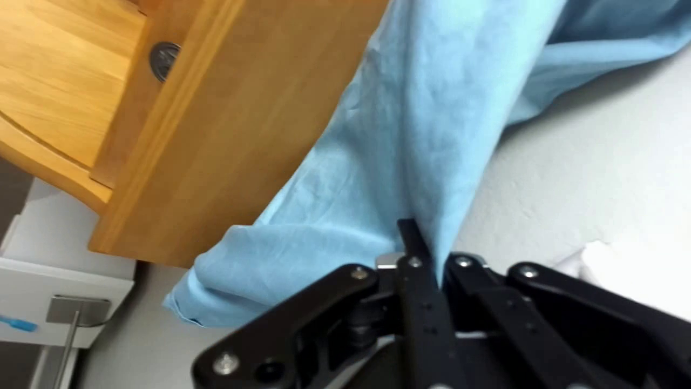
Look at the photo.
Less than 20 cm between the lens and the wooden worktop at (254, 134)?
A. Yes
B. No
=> B. No
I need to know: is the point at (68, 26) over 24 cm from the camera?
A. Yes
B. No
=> A. Yes
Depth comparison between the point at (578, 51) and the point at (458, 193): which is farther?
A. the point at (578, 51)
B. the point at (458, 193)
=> A. the point at (578, 51)
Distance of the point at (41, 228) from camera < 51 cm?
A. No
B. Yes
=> A. No
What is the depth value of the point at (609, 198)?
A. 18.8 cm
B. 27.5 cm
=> B. 27.5 cm
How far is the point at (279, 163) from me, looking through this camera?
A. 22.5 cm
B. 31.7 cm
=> B. 31.7 cm
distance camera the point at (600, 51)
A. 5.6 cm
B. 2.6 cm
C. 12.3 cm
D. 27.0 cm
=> D. 27.0 cm
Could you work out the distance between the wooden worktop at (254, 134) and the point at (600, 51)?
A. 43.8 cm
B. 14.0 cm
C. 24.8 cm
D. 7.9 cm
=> C. 24.8 cm
